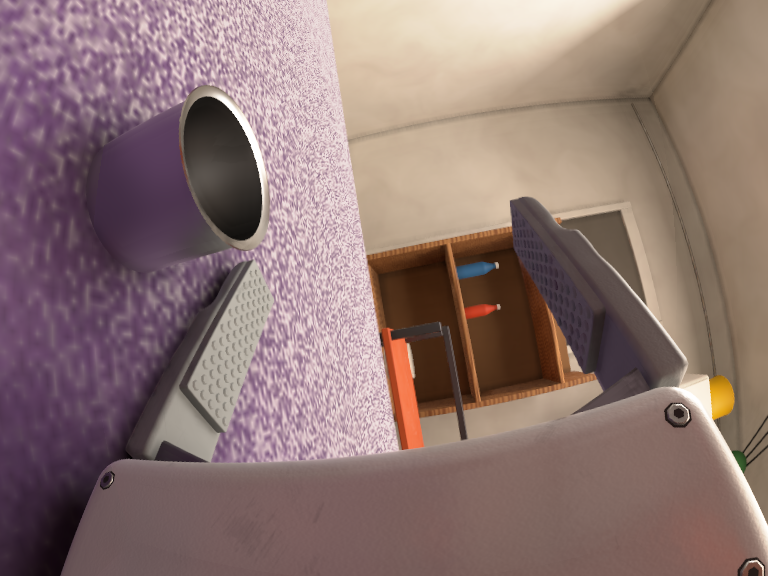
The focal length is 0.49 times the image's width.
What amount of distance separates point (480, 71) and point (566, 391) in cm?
209.4

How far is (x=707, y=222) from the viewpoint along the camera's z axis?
79.39 inches

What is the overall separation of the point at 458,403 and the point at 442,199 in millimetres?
1443

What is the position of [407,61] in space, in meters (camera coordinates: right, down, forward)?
(0.137, -1.320, 1.896)

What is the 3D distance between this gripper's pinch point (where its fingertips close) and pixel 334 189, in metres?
0.262

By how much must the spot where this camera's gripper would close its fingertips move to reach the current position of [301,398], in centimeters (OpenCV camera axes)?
(-4.5, 7.5, 5.1)

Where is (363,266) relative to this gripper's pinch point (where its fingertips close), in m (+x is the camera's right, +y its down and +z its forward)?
(-0.026, -0.013, 0.324)

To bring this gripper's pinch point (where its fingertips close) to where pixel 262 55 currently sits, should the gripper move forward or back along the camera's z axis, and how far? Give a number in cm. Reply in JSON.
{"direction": "forward", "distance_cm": 7.7}

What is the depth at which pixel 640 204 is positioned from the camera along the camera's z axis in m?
2.185

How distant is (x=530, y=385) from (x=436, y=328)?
1022mm

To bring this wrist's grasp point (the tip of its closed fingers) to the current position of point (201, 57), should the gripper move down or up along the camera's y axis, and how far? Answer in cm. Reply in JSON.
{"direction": "up", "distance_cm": 9.6}

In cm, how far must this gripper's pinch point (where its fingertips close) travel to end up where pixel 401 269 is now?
206.9

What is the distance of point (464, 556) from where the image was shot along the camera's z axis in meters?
0.033

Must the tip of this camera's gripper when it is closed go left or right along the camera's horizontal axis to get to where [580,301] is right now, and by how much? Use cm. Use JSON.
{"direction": "right", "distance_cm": 4.8}

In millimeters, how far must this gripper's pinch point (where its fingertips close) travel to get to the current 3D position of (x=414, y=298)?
2033

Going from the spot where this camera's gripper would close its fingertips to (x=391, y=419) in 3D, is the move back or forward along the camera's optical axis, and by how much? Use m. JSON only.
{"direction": "forward", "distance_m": 0.302}

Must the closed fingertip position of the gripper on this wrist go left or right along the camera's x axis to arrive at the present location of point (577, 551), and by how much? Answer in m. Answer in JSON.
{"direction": "right", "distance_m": 0.021}

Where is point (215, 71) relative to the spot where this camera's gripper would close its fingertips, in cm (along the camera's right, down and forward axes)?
(-8.5, -9.6, 0.8)

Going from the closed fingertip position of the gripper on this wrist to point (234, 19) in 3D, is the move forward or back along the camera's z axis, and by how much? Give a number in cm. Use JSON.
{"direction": "forward", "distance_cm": 3.2}

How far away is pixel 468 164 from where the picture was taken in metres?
2.441
